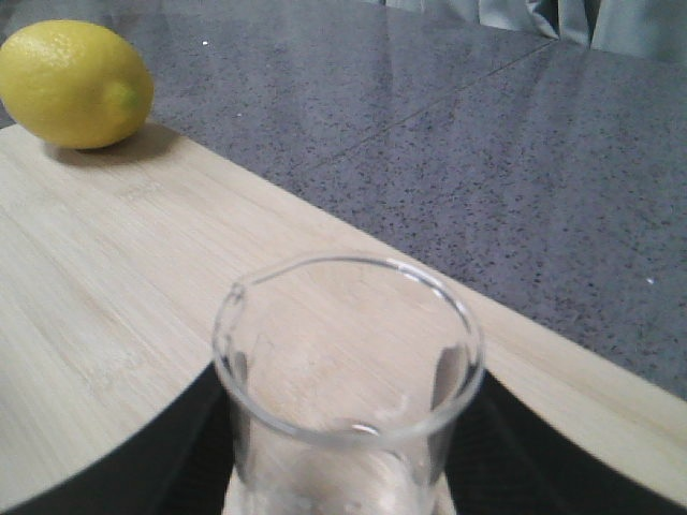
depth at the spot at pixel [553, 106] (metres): 0.35
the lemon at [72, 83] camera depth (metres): 0.25
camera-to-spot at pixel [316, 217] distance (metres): 0.23
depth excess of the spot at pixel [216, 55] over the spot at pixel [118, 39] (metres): 0.20
